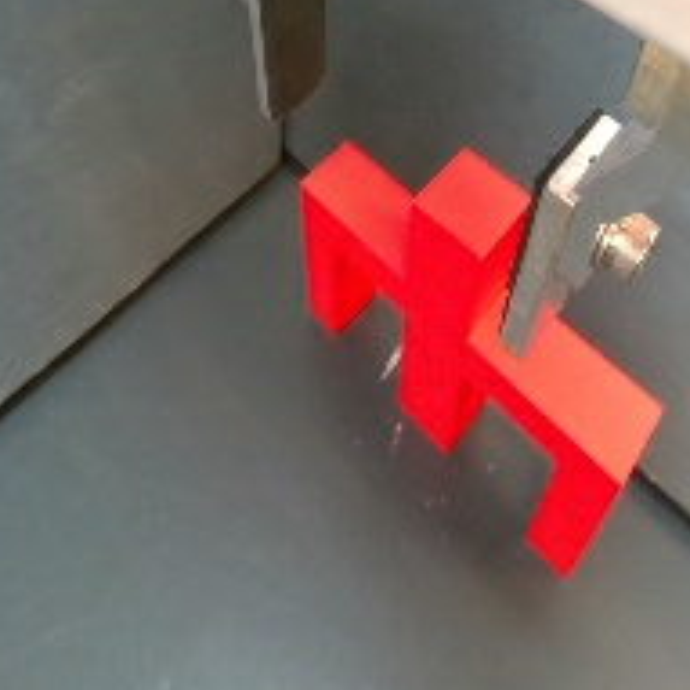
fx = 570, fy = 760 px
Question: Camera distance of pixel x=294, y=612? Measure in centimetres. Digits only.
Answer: 23.4

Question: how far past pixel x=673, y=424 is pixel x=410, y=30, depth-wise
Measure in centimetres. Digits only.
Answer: 5.9

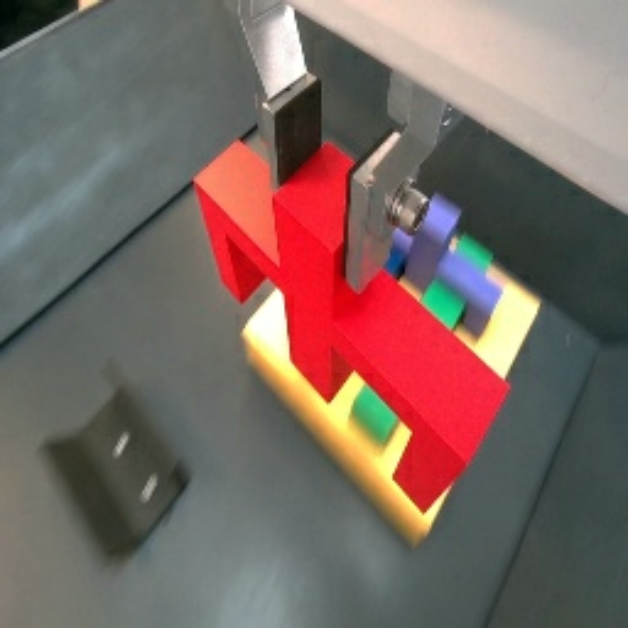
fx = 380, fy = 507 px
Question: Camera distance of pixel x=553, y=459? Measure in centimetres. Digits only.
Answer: 40.1

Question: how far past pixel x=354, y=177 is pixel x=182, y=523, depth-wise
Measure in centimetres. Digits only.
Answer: 26.3

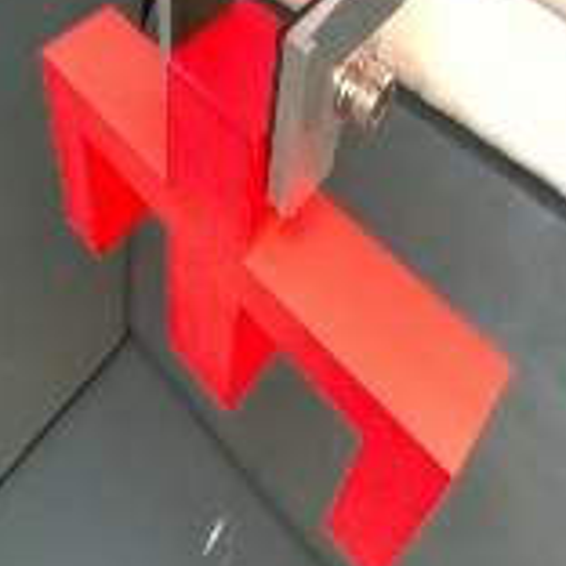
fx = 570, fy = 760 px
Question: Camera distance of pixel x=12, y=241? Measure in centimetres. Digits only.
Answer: 35.3

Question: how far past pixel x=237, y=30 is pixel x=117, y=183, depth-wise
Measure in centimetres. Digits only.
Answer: 7.4

